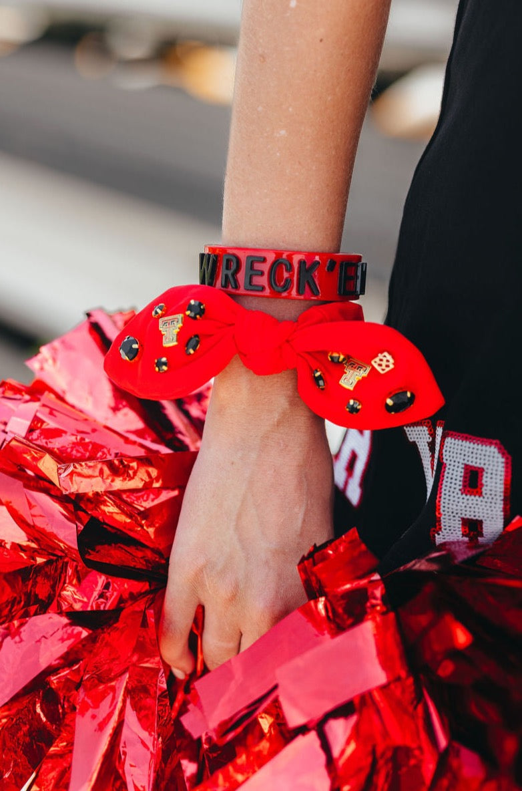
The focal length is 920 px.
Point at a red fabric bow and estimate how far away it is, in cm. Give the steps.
Location: (269, 345)
Edges: (119, 333), (435, 383)
Size in pixels = sqrt((435 - 119)^2 + (383 - 333)^2) = 320 px
True size ≈ 15.5 cm
Distance from the camera = focal length * true size / size in pixels = 920 * 15.5 / 320 = 44.6 cm
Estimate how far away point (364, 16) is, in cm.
43.1
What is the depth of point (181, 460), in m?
0.50
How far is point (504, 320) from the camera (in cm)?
40.0
